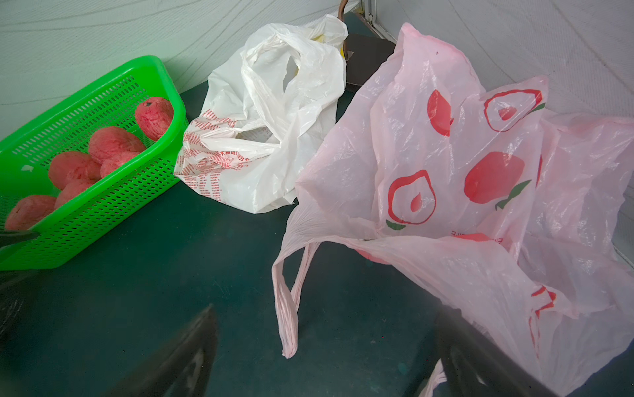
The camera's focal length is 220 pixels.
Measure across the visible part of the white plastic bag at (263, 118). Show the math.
Real size ≈ 25.6 cm
Opposite edges: (227, 203), (303, 27)
Apparent size = √((303 − 227)² + (203 − 27)²) = 192 px
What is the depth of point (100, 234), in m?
0.379
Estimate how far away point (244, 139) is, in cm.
32.8
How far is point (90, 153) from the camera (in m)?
0.374
